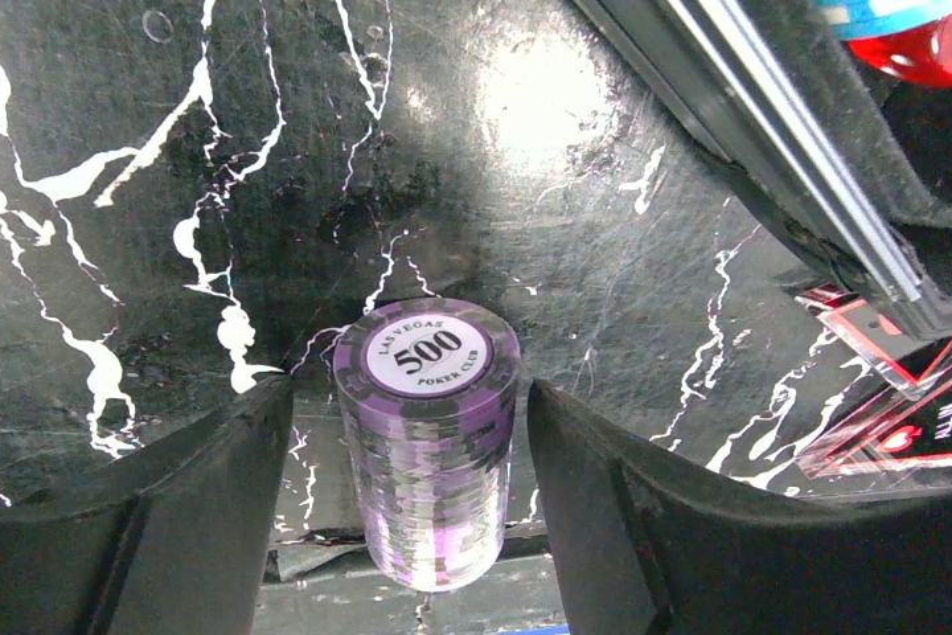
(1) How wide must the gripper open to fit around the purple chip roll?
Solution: 3.6 cm.
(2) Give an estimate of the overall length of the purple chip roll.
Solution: 7.4 cm.
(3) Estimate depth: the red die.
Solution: 9.4 cm.
